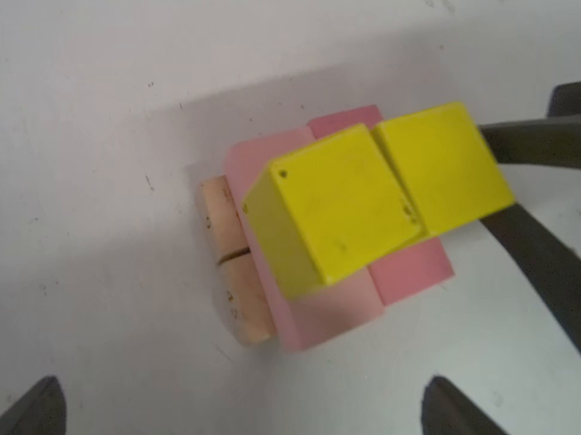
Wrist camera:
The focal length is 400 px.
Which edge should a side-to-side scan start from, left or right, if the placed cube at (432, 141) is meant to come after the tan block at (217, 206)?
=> left
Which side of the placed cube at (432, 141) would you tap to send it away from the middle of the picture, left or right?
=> left
